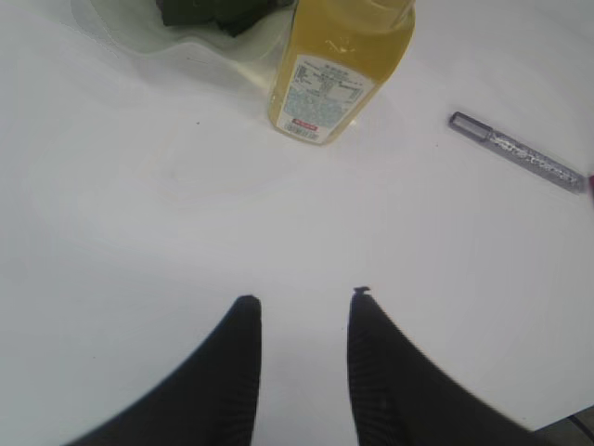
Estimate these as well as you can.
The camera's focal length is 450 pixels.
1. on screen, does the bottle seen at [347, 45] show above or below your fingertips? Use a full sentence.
The bottle seen at [347, 45] appears above the fingertips in the frame.
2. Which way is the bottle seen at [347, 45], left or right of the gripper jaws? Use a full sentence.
With the gripper as reference, the bottle seen at [347, 45] sits to the right.
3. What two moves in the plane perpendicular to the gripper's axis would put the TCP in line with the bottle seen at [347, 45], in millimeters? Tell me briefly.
Move 21 millimeters right and 67 millimeters up.
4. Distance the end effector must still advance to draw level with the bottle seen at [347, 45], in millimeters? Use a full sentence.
The approach-axis offset between the TCP and the bottle seen at [347, 45] is 133 millimeters.
